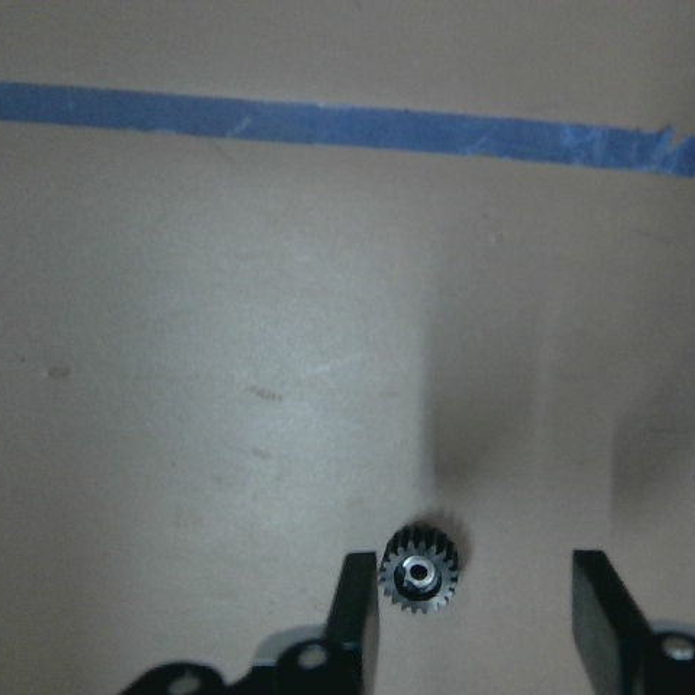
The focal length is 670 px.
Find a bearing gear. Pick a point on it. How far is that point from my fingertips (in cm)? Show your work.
Where the fingertips would meet: pixel (473, 590), depth ≈ 16.0 cm
Bearing gear: pixel (419, 568), depth ≈ 18.7 cm
Ahead = object depth - fingertip depth = 18.7 - 16.0 = 2.7 cm
Right of the fingertips ≈ -1.3 cm
Down from the fingertips ≈ 0.4 cm
Distance = √(ahead² + right² + down²) = √(2.7² + (-1.3)² + 0.4²) = 3.0 cm
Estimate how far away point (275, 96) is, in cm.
17.5
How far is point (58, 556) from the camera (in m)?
0.204
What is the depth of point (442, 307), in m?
0.181
